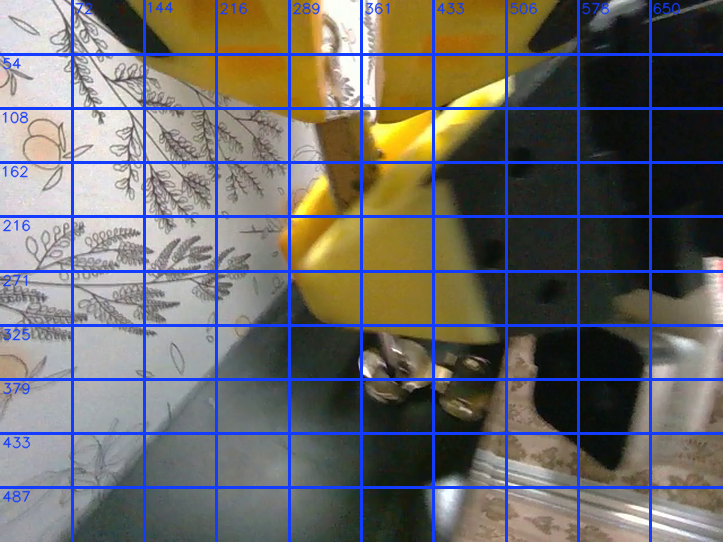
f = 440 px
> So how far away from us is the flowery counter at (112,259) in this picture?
About 13.9 cm.
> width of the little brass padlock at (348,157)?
About 1.3 cm.
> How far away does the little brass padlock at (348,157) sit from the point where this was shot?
About 9.6 cm.
